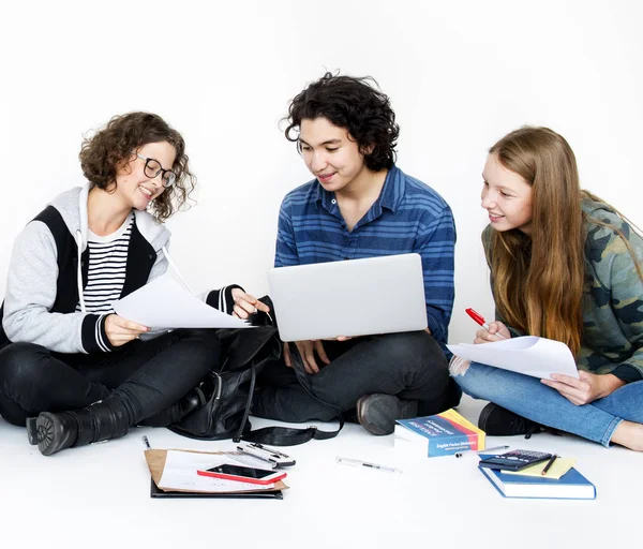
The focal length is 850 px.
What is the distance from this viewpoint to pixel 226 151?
12.5 ft

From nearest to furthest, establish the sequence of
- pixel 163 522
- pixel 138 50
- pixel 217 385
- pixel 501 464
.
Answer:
pixel 163 522, pixel 501 464, pixel 217 385, pixel 138 50

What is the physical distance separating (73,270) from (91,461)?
0.65 metres

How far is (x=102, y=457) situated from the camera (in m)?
2.25

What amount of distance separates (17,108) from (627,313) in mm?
2619

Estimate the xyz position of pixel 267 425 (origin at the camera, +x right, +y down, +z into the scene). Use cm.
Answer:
(-17, 48, 272)

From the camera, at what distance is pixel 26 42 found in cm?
365

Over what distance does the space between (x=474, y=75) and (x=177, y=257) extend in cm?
158

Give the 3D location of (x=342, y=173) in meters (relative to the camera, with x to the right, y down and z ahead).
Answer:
(0.07, -0.32, 2.68)

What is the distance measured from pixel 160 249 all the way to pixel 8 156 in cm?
121

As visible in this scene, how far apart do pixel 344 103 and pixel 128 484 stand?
133 cm

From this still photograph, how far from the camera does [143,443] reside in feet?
7.91

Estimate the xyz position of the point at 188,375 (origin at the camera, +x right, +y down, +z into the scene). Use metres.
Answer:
(-0.39, 0.29, 2.48)

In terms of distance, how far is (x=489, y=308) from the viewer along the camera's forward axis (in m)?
3.93

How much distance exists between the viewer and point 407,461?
2.30 m

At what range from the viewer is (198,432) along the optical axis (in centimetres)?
252

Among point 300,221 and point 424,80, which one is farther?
point 424,80

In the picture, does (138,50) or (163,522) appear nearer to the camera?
(163,522)

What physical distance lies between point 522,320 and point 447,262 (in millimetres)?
290

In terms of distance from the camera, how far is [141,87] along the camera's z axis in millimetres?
3734

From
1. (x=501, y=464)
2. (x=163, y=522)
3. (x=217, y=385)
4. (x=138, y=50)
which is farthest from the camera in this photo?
(x=138, y=50)

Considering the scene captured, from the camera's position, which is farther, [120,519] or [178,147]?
[178,147]

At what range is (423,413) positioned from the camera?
2.73m
